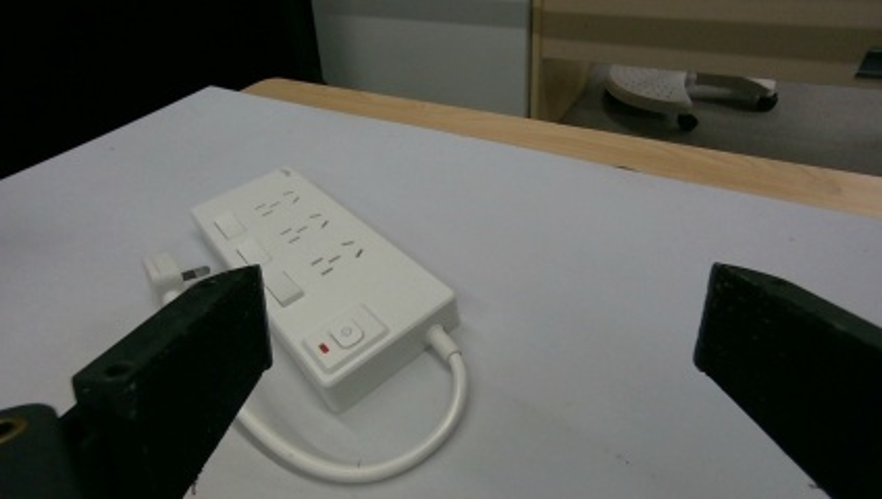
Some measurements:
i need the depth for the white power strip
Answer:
25.0 cm
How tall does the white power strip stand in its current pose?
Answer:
2.7 cm
